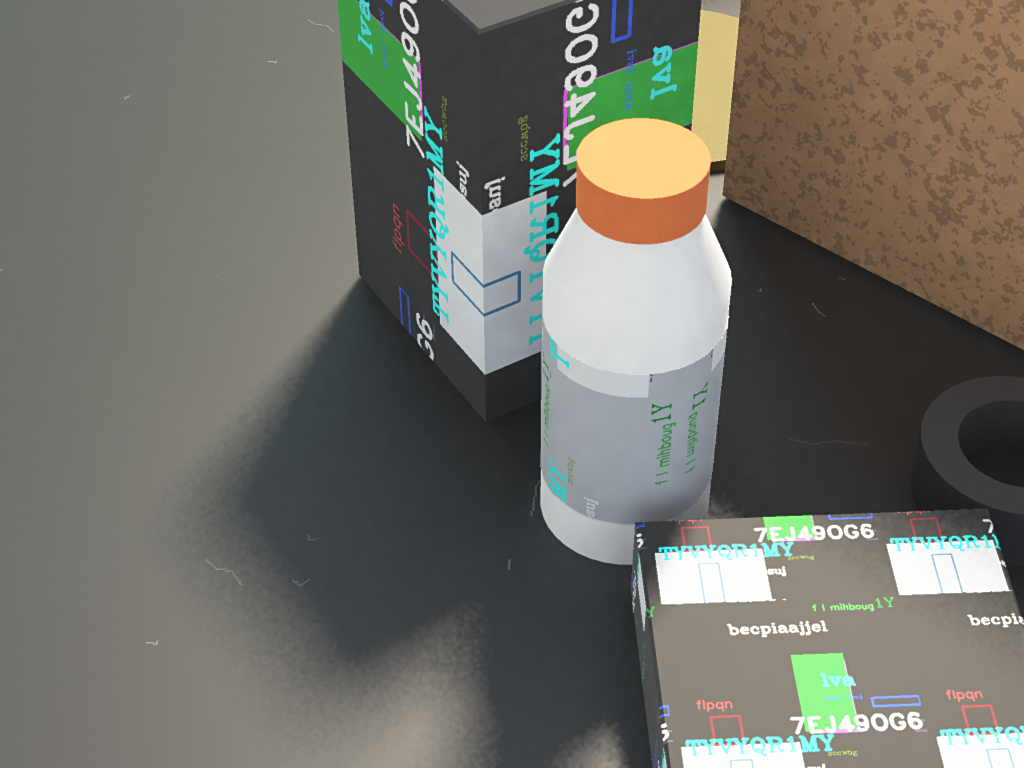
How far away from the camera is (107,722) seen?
43.6 centimetres

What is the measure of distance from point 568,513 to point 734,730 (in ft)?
0.282

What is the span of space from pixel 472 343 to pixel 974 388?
0.136 meters

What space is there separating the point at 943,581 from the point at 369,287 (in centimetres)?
20.3

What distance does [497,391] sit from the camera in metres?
0.503

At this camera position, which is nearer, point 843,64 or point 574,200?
point 574,200

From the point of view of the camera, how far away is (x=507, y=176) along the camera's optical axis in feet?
1.492

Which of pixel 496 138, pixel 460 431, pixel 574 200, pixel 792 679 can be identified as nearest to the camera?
pixel 792 679

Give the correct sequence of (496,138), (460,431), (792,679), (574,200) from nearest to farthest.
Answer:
(792,679) → (496,138) → (574,200) → (460,431)

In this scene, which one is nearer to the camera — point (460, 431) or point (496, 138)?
point (496, 138)

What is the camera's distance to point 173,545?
47.7cm

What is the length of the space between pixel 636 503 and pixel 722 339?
0.049m

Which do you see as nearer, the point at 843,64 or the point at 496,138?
the point at 496,138

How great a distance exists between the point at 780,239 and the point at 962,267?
6.3 cm

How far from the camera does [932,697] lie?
1.337 feet

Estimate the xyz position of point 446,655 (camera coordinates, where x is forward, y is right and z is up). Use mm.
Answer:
(450, -16, -67)

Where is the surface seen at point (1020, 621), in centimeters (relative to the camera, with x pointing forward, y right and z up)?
(42.3, 11.8, -5.5)

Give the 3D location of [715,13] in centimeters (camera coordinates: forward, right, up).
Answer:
(65.4, 7.3, 13.3)

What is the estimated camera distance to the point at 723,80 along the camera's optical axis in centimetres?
62.4

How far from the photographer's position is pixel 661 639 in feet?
1.377

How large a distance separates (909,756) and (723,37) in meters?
0.320

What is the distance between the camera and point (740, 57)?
544mm

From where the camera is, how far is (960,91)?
1.623 feet
